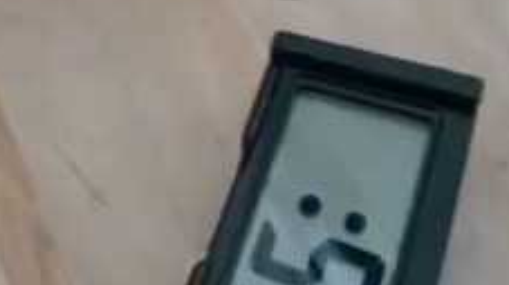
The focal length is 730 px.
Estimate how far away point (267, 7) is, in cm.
13.4
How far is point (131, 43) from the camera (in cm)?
13.1
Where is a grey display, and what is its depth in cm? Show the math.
Position in the image: (324, 281)
Endpoints: (218, 222), (439, 275)
Size in pixels = sqrt((439 - 218)^2 + (275 - 222)^2) = 227 px
True size: about 3.2 cm
Depth = focal length * true size / size in pixels = 730 * 3.2 / 227 = 10.3 cm
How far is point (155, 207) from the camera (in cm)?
11.8
